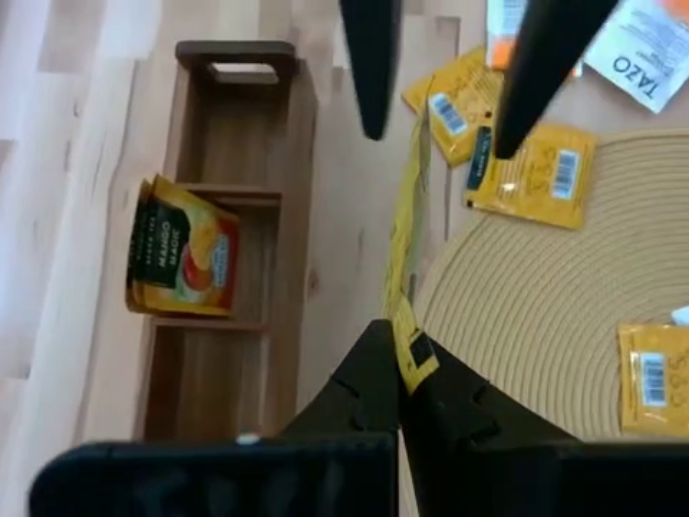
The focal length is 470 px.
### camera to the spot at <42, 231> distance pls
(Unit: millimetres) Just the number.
323

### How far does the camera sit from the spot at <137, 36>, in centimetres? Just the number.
34.6

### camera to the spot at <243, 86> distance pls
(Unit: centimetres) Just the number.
30.2

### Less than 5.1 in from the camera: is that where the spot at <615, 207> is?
nope

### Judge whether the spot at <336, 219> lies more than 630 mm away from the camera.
nope

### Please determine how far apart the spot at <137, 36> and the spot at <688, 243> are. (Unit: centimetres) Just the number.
40.4

